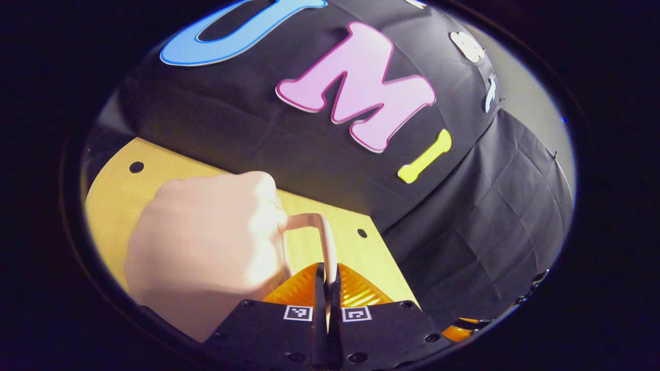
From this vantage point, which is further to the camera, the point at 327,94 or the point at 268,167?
the point at 268,167

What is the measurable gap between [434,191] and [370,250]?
0.595m

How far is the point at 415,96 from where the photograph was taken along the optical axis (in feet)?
1.219

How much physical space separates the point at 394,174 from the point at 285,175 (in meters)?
0.430

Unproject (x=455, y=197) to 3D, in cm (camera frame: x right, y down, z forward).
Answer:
(78.6, 6.4, 82.1)

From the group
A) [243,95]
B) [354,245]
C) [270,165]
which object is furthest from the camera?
[354,245]

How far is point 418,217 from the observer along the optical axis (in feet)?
3.056

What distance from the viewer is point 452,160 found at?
2.262 ft

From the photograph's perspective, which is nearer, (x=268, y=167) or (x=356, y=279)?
(x=356, y=279)

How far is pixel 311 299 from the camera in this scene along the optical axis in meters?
0.076

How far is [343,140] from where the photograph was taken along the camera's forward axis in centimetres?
46.3

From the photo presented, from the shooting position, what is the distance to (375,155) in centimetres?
54.3

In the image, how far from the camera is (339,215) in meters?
0.738

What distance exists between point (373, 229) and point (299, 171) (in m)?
0.534

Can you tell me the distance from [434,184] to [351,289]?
906 mm

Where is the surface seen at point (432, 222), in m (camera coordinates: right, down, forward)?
(0.657, 0.249, 0.888)

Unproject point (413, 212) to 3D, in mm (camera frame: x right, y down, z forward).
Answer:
(529, 169, 946)

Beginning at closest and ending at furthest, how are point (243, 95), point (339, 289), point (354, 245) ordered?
point (339, 289) → point (243, 95) → point (354, 245)

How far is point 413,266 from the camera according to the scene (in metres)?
0.857

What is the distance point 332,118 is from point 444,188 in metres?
0.868

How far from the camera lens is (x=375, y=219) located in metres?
0.884

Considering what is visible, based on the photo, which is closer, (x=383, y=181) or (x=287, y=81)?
(x=287, y=81)

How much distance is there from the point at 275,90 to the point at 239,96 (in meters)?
0.084
